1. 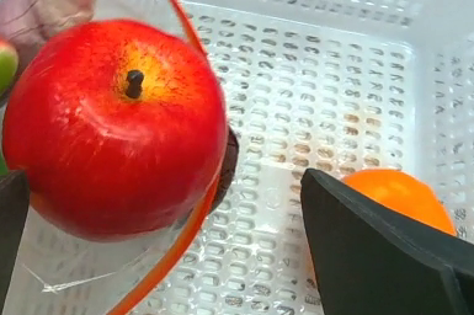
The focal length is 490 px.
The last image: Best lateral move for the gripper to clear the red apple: right.
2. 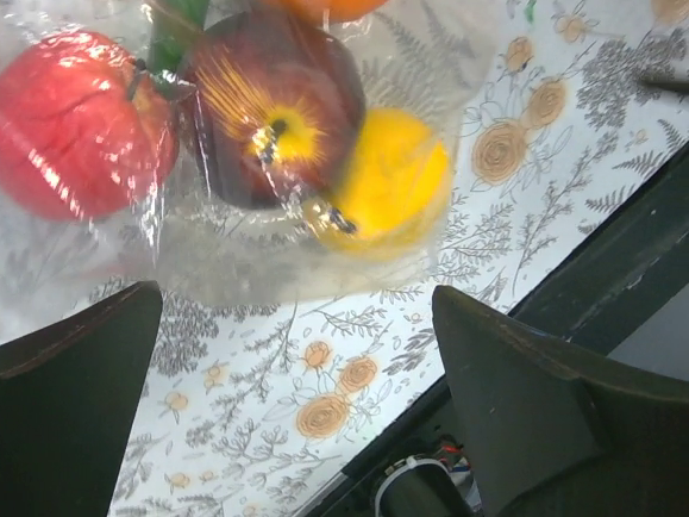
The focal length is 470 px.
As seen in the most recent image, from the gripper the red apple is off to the left.
